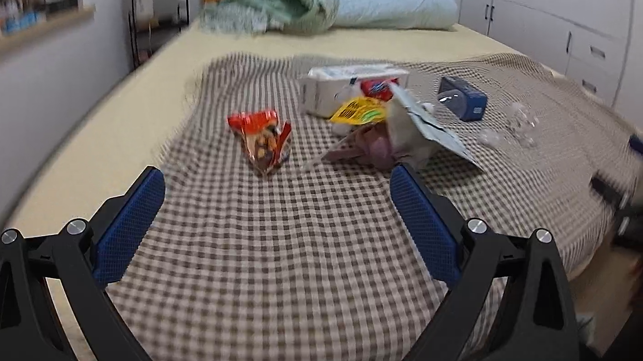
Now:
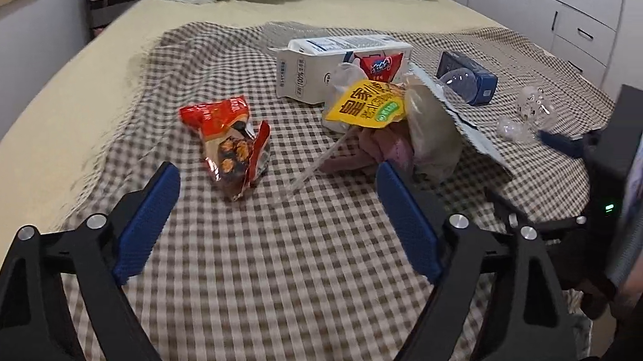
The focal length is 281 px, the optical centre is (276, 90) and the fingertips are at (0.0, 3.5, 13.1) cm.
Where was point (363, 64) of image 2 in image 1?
[363, 86]
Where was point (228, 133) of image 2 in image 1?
[262, 132]
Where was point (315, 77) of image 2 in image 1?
[328, 96]
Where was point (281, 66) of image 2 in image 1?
[303, 88]
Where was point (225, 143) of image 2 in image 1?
[260, 139]
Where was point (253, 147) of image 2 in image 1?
[279, 140]
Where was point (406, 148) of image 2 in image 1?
[385, 143]
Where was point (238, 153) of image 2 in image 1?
[269, 145]
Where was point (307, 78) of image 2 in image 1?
[321, 97]
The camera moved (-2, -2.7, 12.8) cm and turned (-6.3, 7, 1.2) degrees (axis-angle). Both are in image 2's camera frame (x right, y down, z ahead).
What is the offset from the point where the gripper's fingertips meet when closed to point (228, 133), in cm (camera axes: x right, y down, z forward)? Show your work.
In image 1: (262, 132)
Lens distortion: small
With the camera's turn undone = (262, 132) rotated by (6.3, -7, -1.2) degrees = (228, 102)
Shift in y = 102 - 133 = -31 px
Pixels from centre = 102 - 90 = 12 px
Depth = (focal length · move down - pixels from centre · move ahead) / shift = (281 · (-2.7) - 12 · 12.8) / (-31) = (-758.7 - 153.6) / (-31) = -912.3 / (-31) = 29.4 cm
Right of the camera = (x - centre x) · depth / focal length = (228 - 276) · 29.4 / 281 = -5.0 cm
Down from the camera = (y - centre y) · depth / focal length = (133 - 90) · 29.4 / 281 = 4.5 cm
Offset = (right, down, depth) - fingertips = (-5.0, 4.5, 29.4) - (0.0, 3.5, 13.1) = (-5.0, 1.0, 16.3) cm
Would closing now pinch that exact spot? no
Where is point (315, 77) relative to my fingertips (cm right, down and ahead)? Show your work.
In image 1: (328, 96)
Lens distortion: small
With the camera's turn undone = (328, 96) rotated by (6.3, -7, -1.2) degrees = (293, 64)
Shift in x = 293 - 315 = -22 px
Pixels from centre = 293 - 276 = 17 px
Depth = (focal length · move right - pixels from centre · move ahead) / shift = (281 · (-2) - 17 · 12.8) / (-22) = (-562 - 217.6) / (-22) = -779.6 / (-22) = 35.4 cm
Right of the camera ≈ 5.1 cm
Down from the camera ≈ -1.6 cm
Offset = (right, down, depth) - fingertips = (5.1, -1.6, 35.4) - (0.0, 3.5, 13.1) = (5.1, -5.1, 22.3) cm
Would closing now pinch that exact spot? no
